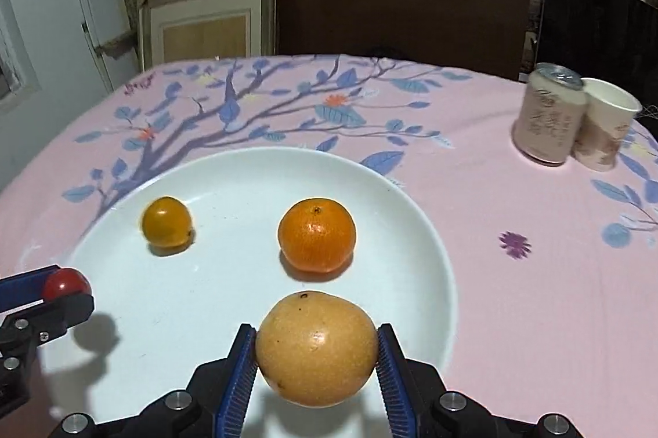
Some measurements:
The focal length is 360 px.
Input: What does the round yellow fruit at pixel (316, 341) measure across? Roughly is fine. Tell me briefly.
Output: roughly 4 cm
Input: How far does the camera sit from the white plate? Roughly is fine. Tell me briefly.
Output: Roughly 22 cm.
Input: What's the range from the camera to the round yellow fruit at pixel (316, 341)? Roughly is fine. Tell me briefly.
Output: 11 cm.
